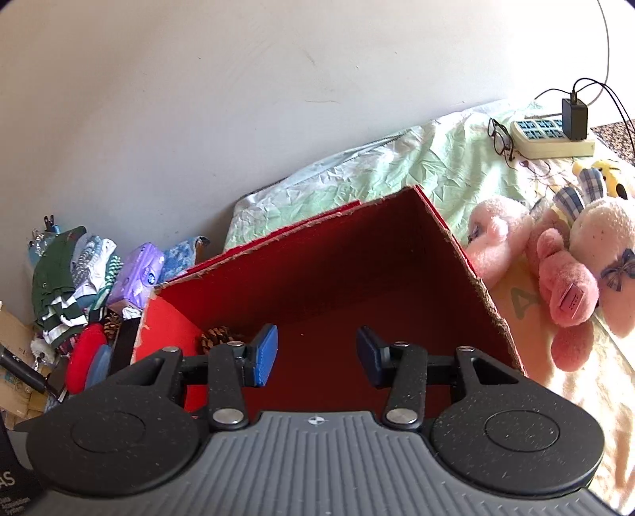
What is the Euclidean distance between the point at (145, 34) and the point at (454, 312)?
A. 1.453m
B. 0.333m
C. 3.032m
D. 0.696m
D
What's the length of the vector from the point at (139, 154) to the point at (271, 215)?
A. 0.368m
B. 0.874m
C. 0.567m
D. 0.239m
A
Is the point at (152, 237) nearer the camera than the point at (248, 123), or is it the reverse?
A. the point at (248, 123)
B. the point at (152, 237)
A
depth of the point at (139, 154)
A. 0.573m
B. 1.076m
A
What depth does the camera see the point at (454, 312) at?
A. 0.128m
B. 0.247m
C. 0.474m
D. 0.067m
B
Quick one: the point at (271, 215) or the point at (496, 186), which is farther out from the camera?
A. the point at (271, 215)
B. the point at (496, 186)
A
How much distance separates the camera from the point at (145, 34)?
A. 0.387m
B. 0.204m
A
